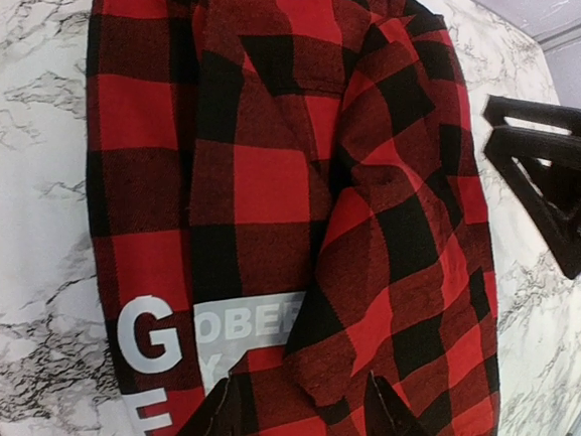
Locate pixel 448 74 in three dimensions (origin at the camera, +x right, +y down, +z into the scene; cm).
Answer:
(12.3, -11.3, 22.9)

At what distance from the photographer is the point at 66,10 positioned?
13.9 cm

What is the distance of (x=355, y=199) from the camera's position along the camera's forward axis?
160mm

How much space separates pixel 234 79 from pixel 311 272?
98 mm

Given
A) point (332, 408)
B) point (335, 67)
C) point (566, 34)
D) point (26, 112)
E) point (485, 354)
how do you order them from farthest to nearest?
point (566, 34)
point (485, 354)
point (335, 67)
point (332, 408)
point (26, 112)

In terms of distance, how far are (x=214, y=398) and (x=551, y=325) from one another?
0.45m

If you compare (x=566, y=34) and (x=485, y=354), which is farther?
(x=566, y=34)

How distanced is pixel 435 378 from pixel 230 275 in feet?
0.53

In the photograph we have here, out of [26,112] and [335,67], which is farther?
[335,67]

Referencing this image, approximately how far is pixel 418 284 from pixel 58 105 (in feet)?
0.69

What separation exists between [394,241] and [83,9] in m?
0.21

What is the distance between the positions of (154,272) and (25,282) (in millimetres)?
66

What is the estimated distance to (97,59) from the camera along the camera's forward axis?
13.5 centimetres

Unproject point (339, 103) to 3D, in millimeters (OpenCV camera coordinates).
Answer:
(31, -72, 205)

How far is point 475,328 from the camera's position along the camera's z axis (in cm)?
21.4

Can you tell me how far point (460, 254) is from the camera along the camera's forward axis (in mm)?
203

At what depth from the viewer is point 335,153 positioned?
19.1 cm

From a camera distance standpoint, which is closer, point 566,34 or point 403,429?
point 403,429

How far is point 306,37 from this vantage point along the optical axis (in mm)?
182

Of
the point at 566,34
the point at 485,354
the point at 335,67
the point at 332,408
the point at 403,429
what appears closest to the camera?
the point at 403,429

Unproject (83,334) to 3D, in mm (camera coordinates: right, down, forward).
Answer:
(-98, 55, 133)

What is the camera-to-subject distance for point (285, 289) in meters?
0.16

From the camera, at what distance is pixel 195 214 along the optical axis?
5.37 inches
